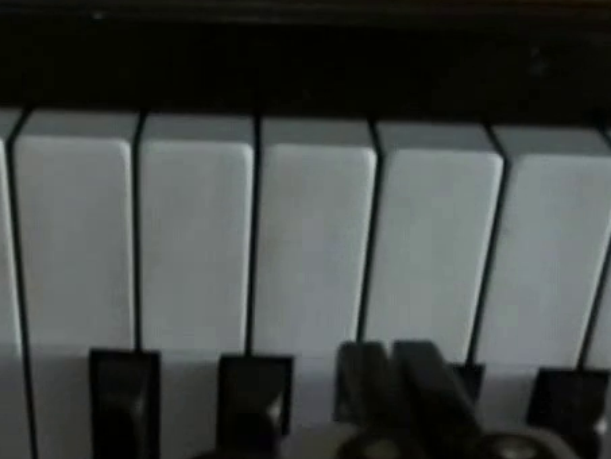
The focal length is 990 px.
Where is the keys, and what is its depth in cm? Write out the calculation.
Position in the image: (194, 240)
Edge pixels: (140, 292), (247, 292)
Apparent size = 247 - 140 = 107 px
True size ≈ 2.2 cm
Depth = focal length × true size / apparent size = 990 × 2.2 / 107 = 20.4 cm
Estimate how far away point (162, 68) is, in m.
0.198
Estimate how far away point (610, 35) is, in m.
0.192
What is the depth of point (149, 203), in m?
0.193
